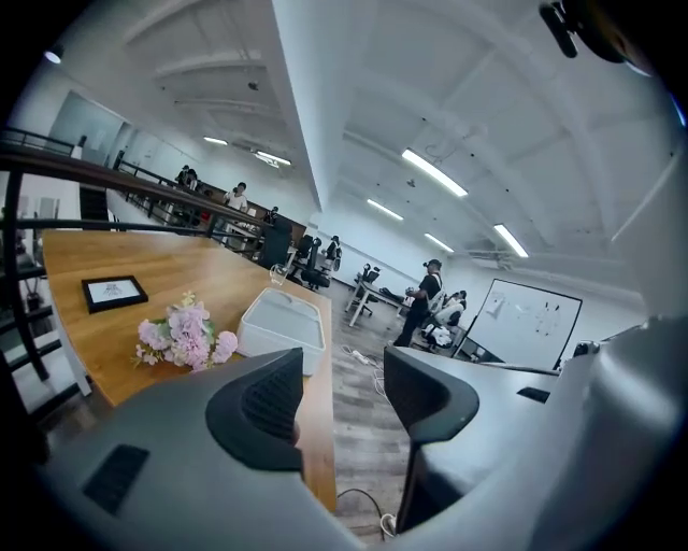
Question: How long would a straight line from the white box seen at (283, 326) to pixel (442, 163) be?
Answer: Roughly 4.070 m.

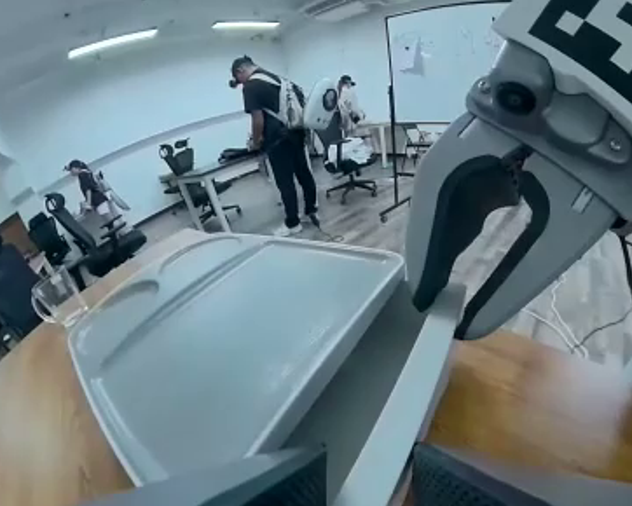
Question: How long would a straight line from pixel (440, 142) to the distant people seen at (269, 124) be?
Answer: Roughly 2.588 m.

